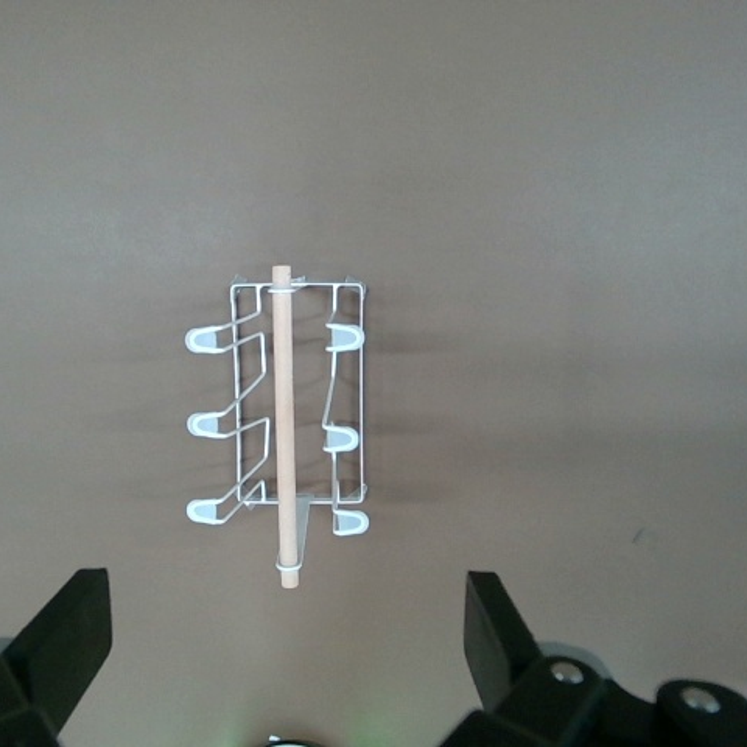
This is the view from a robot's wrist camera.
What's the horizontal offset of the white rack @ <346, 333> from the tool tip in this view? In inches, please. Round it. It's 1 in right.
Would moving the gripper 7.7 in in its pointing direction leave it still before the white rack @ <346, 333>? yes
